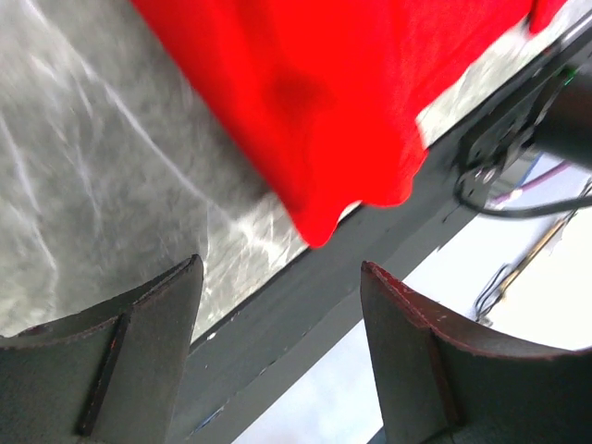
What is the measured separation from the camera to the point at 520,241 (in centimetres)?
53.1

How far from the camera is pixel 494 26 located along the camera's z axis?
0.636 feet

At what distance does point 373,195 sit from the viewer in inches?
6.63

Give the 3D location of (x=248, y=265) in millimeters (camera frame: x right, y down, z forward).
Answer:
(-22, 20, 176)

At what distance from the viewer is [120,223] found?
123mm

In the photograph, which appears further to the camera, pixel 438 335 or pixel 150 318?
pixel 150 318

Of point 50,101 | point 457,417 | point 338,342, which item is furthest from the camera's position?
point 338,342

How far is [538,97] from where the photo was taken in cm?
25.9

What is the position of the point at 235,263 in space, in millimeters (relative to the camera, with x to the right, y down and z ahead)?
(-28, 18, 170)

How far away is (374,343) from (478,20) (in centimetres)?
17.0

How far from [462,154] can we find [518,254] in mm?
413

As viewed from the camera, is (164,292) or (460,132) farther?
(460,132)

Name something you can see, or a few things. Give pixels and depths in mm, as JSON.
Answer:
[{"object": "dark rail", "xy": [304, 314], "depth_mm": 231}]

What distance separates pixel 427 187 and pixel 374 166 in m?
0.105

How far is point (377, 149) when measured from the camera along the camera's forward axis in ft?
0.503

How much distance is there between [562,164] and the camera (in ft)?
1.238

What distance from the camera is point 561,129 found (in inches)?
10.10

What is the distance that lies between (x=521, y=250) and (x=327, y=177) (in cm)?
54.2
